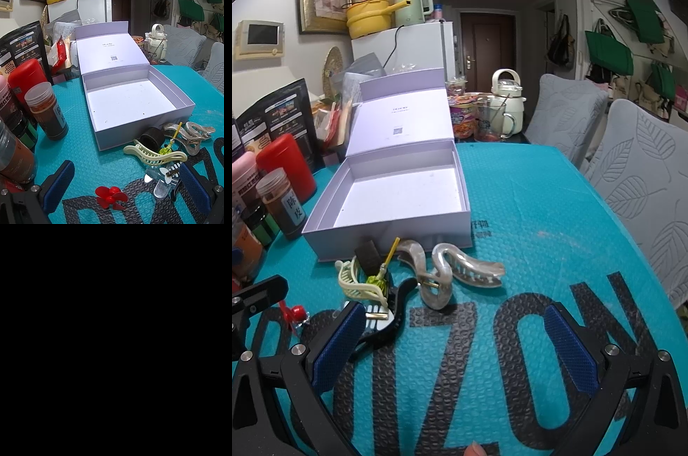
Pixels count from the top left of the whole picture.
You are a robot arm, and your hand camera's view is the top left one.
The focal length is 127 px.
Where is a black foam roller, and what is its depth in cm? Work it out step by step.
Location: (151, 137)
Endpoints: (143, 132), (162, 144)
Size in the image = √((162 - 143)² + (144 - 132)²) = 22 px
Real size ≈ 3.9 cm
Distance = focal length × real size / size in the image = 127 × 3.9 / 22 = 22.5 cm
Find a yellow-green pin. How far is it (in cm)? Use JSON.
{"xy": [167, 149], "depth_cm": 20.9}
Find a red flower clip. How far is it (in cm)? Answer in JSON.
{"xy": [110, 197], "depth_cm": 15.7}
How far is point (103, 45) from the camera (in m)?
0.38
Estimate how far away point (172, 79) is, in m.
0.42
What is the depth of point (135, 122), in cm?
21.5
